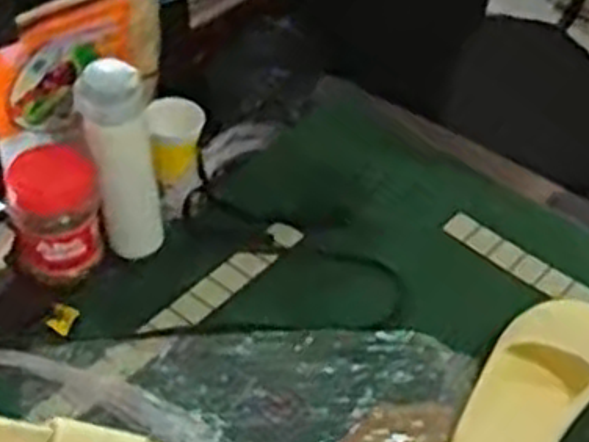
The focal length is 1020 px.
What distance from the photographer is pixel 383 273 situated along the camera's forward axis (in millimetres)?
1093

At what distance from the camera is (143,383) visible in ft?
3.172

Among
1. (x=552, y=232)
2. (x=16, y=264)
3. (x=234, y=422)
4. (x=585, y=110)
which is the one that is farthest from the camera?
(x=585, y=110)

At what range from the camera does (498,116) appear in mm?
1845

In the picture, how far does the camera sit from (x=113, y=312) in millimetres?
1024

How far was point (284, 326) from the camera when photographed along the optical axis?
1.033 metres

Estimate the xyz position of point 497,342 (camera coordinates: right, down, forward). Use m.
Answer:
(0.200, 0.120, 1.011)

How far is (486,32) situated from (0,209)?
110.6 centimetres

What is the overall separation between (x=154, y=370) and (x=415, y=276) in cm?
29.9

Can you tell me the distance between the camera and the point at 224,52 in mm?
1238

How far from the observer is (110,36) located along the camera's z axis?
106.0cm

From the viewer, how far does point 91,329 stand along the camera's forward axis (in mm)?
1008

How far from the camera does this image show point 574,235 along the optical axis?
1148 mm

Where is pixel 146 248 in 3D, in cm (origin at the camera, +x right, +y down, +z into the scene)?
(-15.7, 2.9, 107.6)

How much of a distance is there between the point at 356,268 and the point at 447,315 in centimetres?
10.9

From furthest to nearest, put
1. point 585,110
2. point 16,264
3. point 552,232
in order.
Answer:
1. point 585,110
2. point 552,232
3. point 16,264

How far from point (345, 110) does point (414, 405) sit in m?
0.434

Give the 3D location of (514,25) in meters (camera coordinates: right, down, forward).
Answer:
(0.388, -0.344, 1.838)

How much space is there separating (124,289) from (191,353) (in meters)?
0.106

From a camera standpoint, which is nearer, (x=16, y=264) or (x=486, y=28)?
(x=16, y=264)

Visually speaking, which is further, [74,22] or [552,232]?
[552,232]

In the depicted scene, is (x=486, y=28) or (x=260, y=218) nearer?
(x=260, y=218)

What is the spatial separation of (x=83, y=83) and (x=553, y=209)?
1.815 ft
